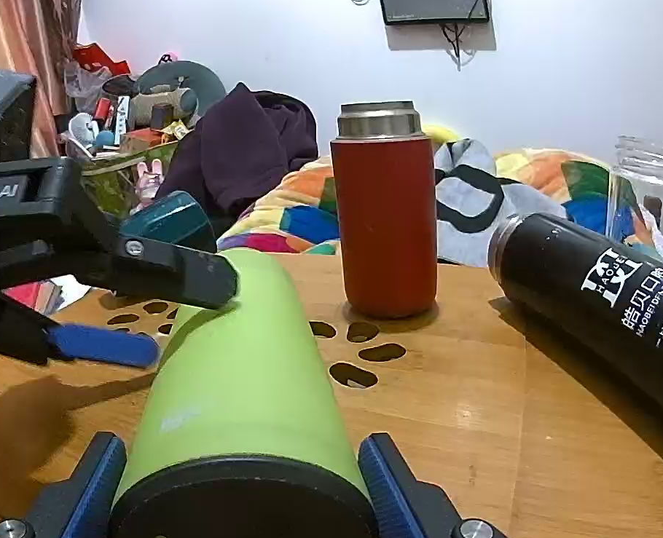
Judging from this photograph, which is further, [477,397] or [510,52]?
[510,52]

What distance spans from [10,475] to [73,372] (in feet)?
0.298

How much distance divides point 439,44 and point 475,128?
1.157 ft

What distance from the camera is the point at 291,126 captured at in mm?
1104

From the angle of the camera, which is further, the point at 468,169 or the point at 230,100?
the point at 230,100

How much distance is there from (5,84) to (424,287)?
0.805 ft

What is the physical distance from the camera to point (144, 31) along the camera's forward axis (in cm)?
190.7

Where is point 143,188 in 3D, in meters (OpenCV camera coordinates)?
(-0.526, -0.242, 1.197)

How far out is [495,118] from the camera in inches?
64.06

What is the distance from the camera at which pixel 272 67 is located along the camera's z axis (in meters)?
1.827

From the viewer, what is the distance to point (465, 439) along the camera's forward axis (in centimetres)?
17.2

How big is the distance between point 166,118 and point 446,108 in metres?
1.164

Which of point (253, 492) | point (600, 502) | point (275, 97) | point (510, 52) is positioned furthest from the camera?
point (510, 52)

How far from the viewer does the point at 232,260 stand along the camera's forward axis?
20.8 cm

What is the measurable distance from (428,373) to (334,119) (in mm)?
1775

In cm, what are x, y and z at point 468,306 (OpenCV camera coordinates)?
(9.1, 2.2, 28.9)

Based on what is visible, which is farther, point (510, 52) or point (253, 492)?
point (510, 52)

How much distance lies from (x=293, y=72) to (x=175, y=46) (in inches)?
24.62

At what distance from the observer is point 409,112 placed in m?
0.244

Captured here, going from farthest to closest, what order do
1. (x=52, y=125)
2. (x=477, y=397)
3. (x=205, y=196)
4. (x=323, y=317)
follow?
(x=52, y=125) > (x=205, y=196) > (x=323, y=317) > (x=477, y=397)

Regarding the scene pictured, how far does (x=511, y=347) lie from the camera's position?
23.7 centimetres

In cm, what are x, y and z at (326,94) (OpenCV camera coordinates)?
(0.3, -74.0, 181.5)

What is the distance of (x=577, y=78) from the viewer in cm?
143.0
